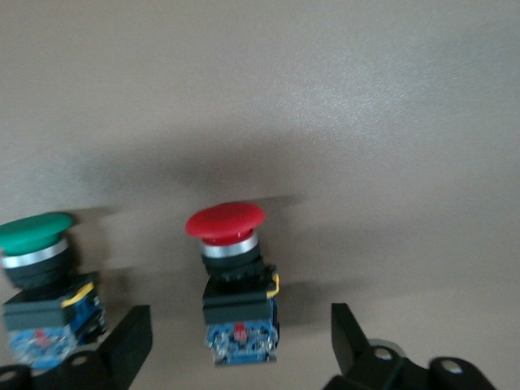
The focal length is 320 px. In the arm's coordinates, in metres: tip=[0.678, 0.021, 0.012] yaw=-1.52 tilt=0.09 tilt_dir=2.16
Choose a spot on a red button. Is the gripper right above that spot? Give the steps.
Red button: pixel (234, 280)
Where the gripper would land: (241, 310)
Gap right in the image ≈ -0.002 m
Gap up in the image ≈ 0.019 m
Image right, in the arm's axes = (cos(yaw), sin(yaw)) = (cos(-1.52), sin(-1.52)) = (0.051, -0.999)
Image up, in the arm's axes = (-sin(yaw), cos(yaw)) = (0.999, 0.051)
Move = gap right * image right + gap up * image up = -0.002 * (0.051, -0.999) + 0.019 * (0.999, 0.051) = (0.019, 0.003) m
Goal = tip + move = (0.678, 0.021) + (0.019, 0.003) = (0.697, 0.024) m
Distance to move = sqrt(0.019^2 + 0.003^2) = 0.019 m
Lined up (within 0.02 m)? 0.019 < 0.02, so yes
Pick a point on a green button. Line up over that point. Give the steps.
Green button: pixel (41, 277)
Where the gripper would land: (241, 310)
Gap right in the image ≈ -0.101 m
Gap up in the image ≈ 0.021 m
Image right, in the arm's axes = (cos(yaw), sin(yaw)) = (cos(-1.52), sin(-1.52)) = (0.051, -0.999)
Image up, in the arm's axes = (-sin(yaw), cos(yaw)) = (0.999, 0.051)
Move = gap right * image right + gap up * image up = -0.101 * (0.051, -0.999) + 0.021 * (0.999, 0.051) = (0.016, 0.102) m
Goal = tip + move = (0.678, 0.021) + (0.016, 0.102) = (0.694, 0.123) m
Distance to move = sqrt(0.016^2 + 0.102^2) = 0.103 m
Lined up already (within 0.02 m)? 0.103 >= 0.02, so no
